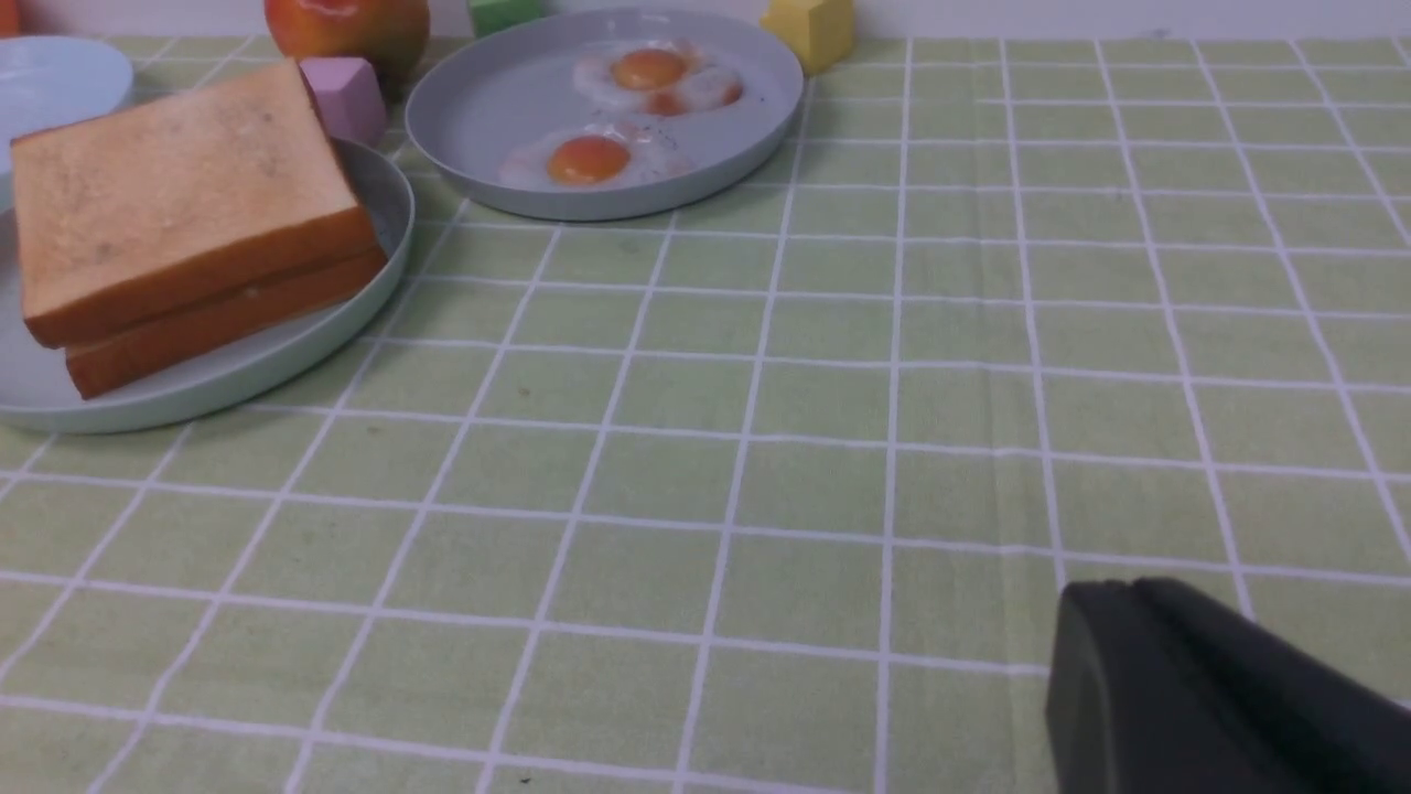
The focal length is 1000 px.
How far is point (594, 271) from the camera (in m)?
0.403
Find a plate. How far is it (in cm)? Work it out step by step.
Location: (497, 97)
Edge pixels: (409, 136), (803, 92)
Size in pixels = sqrt((803 - 409)^2 + (136 - 92)^2) = 396 px
Real size ≈ 18.3 cm
Distance = focal length * real size / size in pixels = 1000 * 18.3 / 396 = 46.2 cm
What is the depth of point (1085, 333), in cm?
35.5
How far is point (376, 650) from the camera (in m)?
0.278
